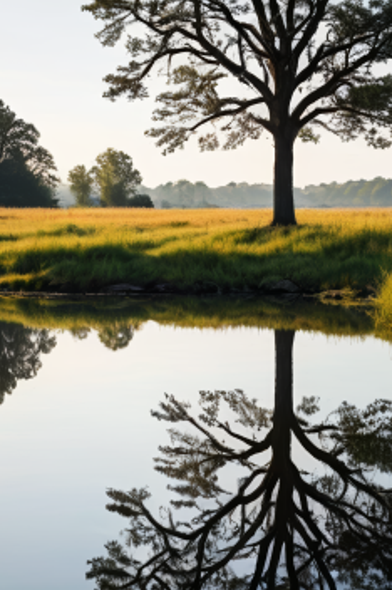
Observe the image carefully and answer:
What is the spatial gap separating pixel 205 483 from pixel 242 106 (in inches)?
935

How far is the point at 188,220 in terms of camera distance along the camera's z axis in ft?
115

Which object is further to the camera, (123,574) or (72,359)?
(72,359)

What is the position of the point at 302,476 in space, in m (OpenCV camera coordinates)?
(0.70, 1.19, 5.47)

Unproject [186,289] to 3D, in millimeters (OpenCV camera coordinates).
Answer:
(-238, -148, 23106)

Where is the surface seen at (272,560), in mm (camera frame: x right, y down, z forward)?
(376, 1310, 4104)

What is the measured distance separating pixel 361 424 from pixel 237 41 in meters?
22.5

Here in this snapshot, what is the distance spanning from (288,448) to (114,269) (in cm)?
1885

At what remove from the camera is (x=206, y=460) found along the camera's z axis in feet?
19.6

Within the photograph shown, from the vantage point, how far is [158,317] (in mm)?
16943

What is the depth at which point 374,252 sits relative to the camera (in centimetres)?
2331

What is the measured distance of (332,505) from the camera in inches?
193

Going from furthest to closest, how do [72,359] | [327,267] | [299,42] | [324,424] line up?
[299,42]
[327,267]
[72,359]
[324,424]

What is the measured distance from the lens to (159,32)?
27688mm

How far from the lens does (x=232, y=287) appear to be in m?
23.2

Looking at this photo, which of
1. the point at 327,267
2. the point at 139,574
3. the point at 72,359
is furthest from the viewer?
the point at 327,267

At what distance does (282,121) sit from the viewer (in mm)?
27650

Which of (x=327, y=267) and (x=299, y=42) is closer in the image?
(x=327, y=267)

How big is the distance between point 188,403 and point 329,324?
731 cm

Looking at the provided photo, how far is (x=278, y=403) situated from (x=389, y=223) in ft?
63.7

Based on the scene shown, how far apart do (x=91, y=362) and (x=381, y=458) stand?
5.68 m

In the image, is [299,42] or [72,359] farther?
[299,42]

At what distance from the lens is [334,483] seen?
5.28 meters
